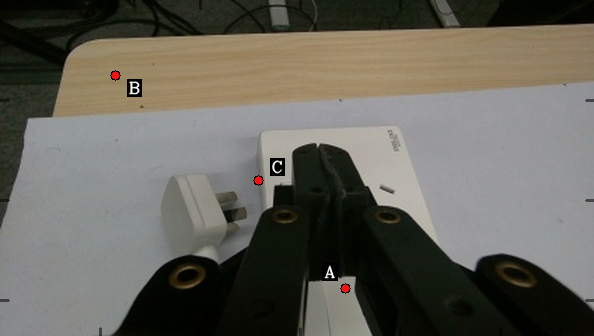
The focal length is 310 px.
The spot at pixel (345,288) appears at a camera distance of 5.3 in.
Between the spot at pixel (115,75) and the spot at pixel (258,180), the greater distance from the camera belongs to the spot at pixel (115,75).
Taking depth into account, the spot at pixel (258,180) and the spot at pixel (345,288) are 3.1 in apart.
